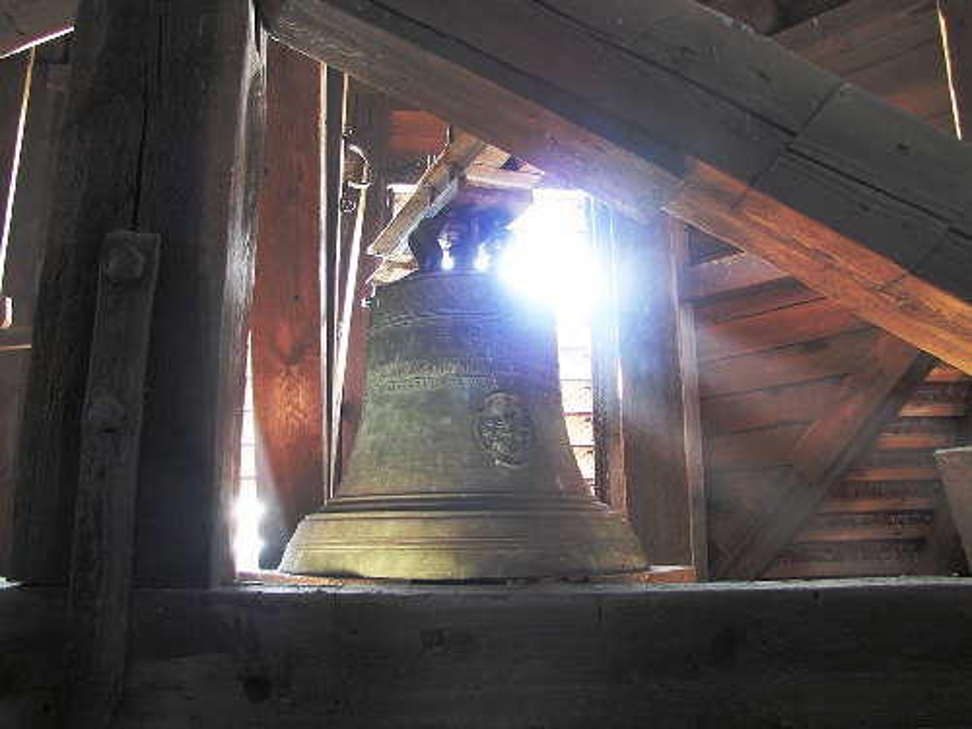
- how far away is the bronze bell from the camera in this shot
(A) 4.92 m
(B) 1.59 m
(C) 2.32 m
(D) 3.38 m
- D
